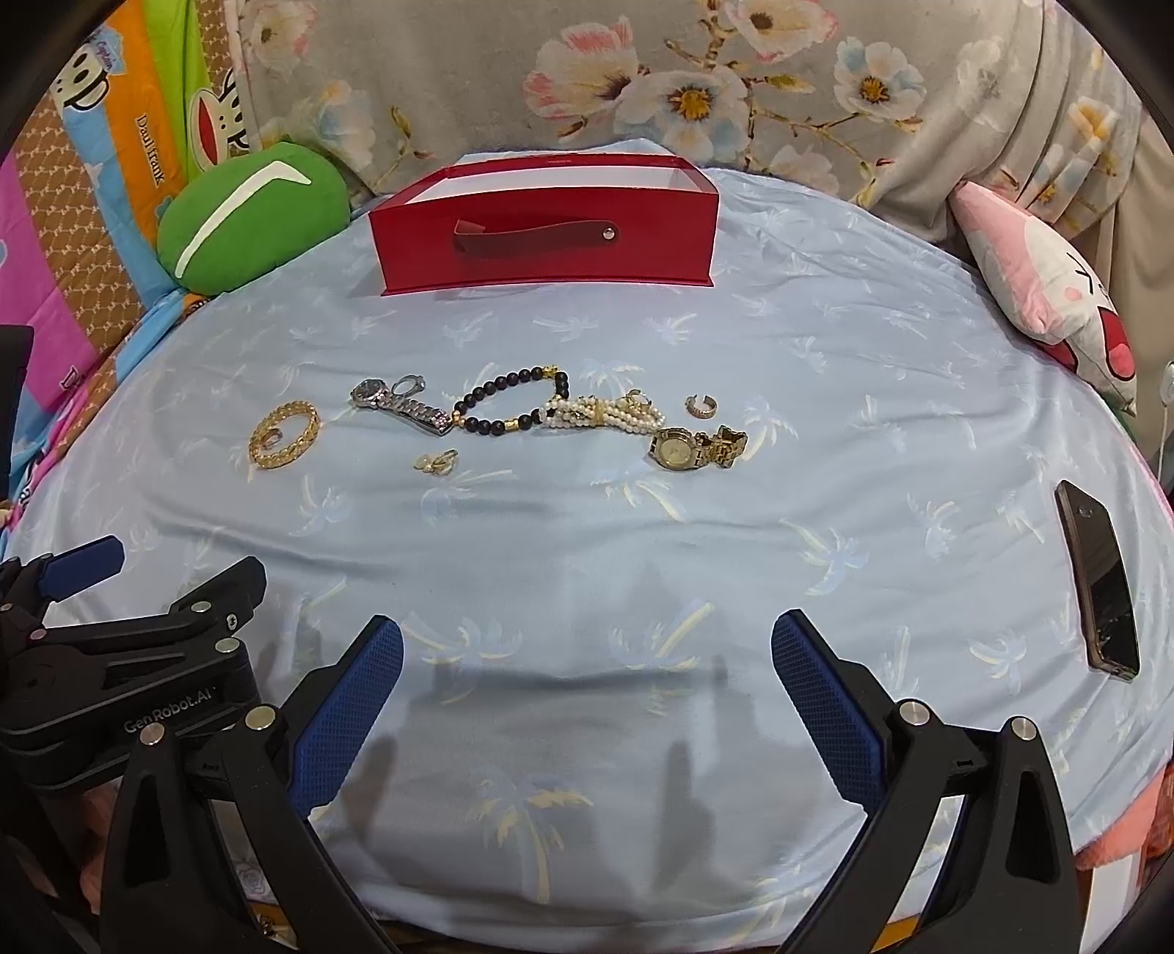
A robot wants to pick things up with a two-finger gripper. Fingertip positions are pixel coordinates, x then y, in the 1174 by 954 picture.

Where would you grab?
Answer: [[640, 448], [758, 446]]

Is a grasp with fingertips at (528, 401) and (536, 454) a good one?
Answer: No

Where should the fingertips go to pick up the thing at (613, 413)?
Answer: [[591, 390], [609, 448]]

